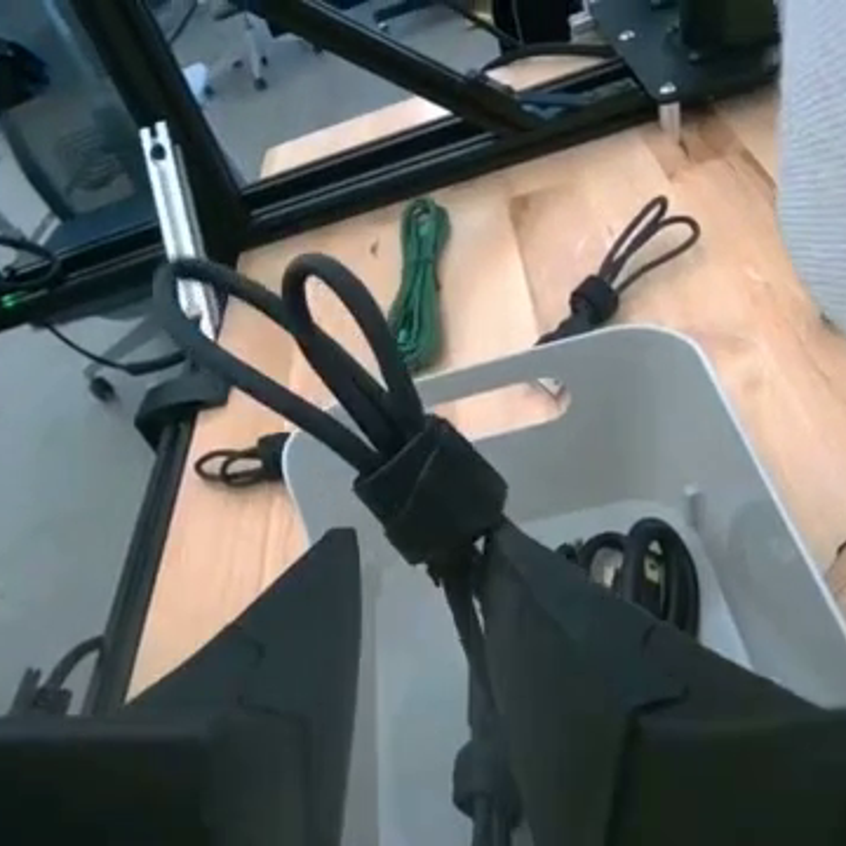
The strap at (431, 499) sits 0.3 in from the gripper's fingertips.
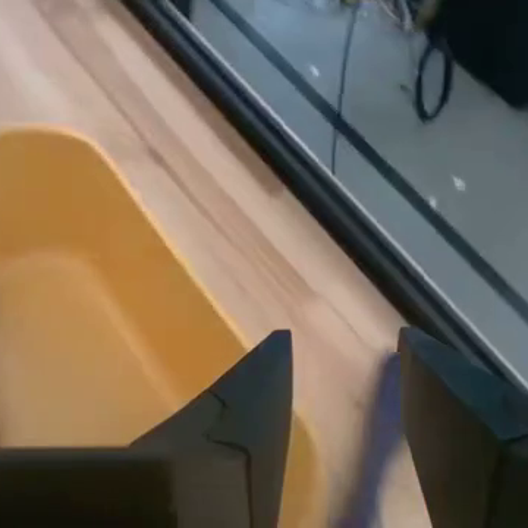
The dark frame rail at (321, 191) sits 9.0 in from the gripper's fingertips.
